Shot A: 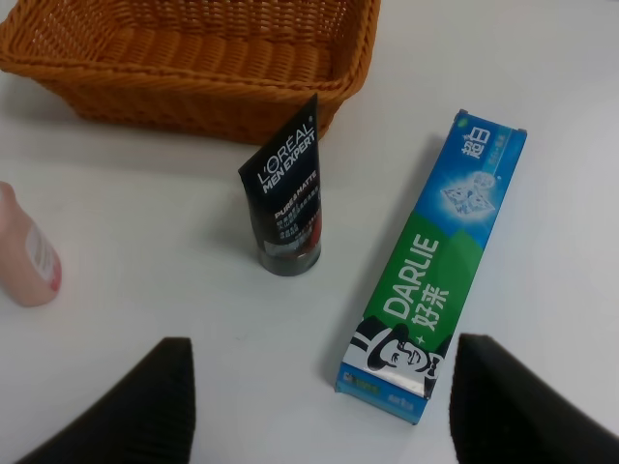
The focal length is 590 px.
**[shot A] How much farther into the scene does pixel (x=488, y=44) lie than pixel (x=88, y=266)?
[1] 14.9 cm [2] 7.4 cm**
1

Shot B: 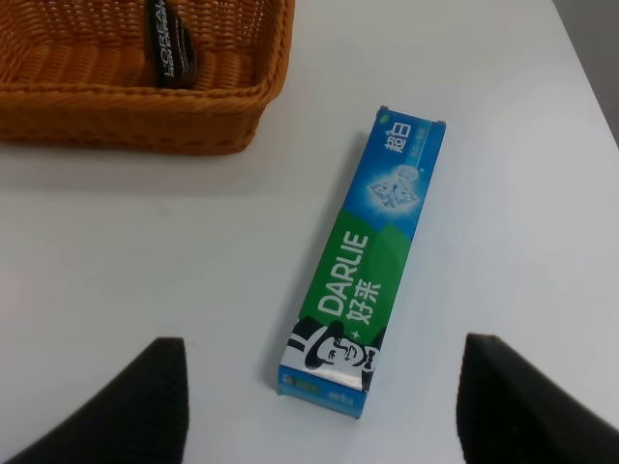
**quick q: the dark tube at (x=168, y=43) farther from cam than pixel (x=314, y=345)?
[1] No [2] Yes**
2

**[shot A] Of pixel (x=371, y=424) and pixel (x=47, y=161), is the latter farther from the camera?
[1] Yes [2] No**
1

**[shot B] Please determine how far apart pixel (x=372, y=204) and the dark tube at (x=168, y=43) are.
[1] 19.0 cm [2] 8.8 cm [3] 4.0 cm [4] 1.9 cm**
1

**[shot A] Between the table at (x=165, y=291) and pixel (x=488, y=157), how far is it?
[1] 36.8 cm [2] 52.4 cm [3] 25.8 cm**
3

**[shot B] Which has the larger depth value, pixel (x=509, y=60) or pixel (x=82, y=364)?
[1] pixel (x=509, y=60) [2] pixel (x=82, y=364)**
1

